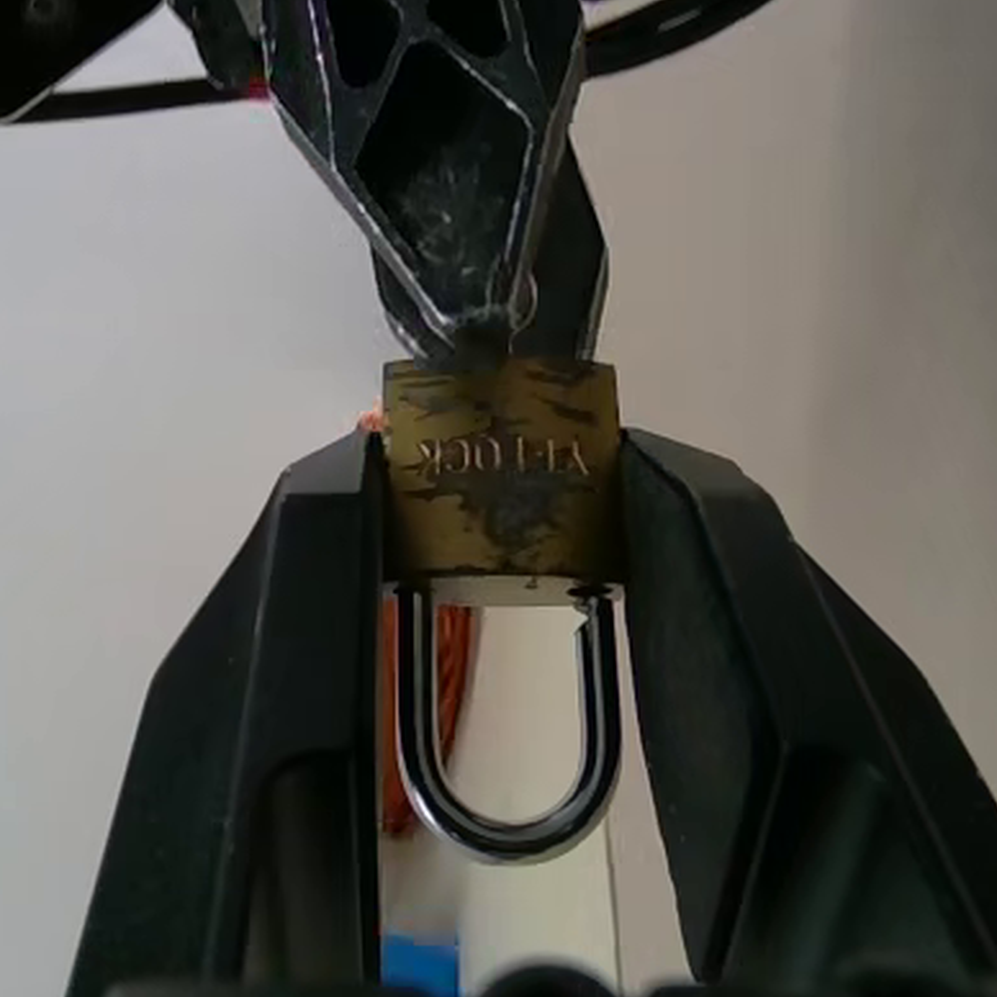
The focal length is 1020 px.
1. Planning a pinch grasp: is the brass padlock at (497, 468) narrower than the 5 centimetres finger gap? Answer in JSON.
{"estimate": true}
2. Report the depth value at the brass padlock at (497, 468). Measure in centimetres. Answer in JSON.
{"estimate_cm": 9.0}
